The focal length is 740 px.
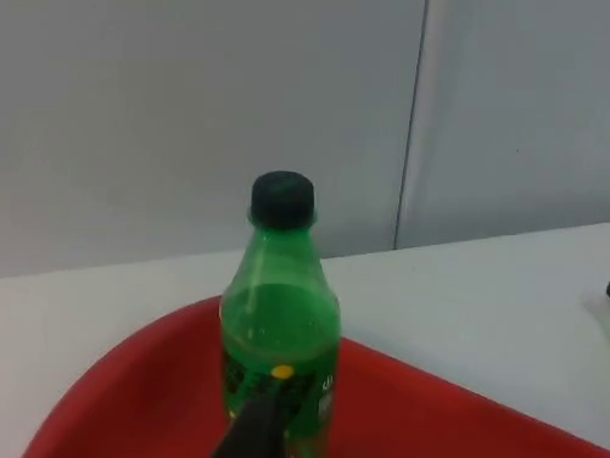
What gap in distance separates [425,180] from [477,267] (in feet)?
0.305

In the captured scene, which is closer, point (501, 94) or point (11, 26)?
point (11, 26)

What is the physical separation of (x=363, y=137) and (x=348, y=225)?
9.7 cm

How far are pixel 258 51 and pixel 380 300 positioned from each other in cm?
23.1

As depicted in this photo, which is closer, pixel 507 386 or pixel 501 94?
pixel 507 386

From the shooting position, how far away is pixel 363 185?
0.682 metres

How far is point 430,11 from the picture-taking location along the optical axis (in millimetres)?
592

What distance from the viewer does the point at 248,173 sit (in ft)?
2.119

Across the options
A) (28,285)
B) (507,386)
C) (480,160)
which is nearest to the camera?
(507,386)

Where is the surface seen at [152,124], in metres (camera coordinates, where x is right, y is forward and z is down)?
(-0.121, 0.597, -0.083)

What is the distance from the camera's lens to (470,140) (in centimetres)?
67.9

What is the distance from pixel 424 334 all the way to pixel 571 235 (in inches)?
8.58

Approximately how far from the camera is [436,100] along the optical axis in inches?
25.35

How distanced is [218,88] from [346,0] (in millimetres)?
119

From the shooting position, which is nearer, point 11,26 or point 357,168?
point 11,26

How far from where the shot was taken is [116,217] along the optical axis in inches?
25.31

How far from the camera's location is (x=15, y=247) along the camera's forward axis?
638 mm

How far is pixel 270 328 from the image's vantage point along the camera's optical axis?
0.368 m

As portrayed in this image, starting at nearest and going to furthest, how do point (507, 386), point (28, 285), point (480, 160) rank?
1. point (507, 386)
2. point (28, 285)
3. point (480, 160)

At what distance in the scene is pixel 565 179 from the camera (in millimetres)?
736

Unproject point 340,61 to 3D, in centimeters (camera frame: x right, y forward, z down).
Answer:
(2.8, 60.0, -13.4)

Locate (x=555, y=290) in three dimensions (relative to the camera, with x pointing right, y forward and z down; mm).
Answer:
(222, 664, 55)

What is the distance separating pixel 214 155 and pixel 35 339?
205mm
